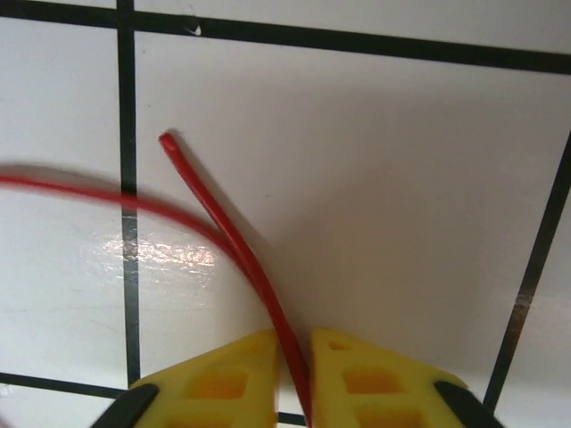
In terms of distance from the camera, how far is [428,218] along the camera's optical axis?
8.2 cm

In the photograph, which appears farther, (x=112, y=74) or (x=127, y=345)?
(x=127, y=345)

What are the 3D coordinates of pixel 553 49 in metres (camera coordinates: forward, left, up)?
(0.071, -0.054, 0.034)

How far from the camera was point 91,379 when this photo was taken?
0.337ft

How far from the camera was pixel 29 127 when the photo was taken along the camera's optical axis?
83mm

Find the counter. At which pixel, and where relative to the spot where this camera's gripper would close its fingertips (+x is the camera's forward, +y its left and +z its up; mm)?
(401, 178), offset (-13, -24, 43)

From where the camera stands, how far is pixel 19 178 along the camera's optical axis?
86mm

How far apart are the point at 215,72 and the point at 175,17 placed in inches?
0.54

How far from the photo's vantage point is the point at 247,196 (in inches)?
3.29

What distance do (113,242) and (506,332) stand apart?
0.337 feet

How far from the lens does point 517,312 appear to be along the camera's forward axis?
87 mm

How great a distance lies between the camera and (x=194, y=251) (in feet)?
0.291

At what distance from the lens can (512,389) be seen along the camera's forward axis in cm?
9.3

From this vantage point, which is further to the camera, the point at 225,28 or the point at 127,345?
the point at 127,345

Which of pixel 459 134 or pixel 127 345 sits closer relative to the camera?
pixel 459 134

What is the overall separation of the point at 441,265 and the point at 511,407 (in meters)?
0.048

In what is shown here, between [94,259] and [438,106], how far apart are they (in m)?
0.091

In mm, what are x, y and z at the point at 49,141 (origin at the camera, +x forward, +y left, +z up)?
(83, 56, 18)
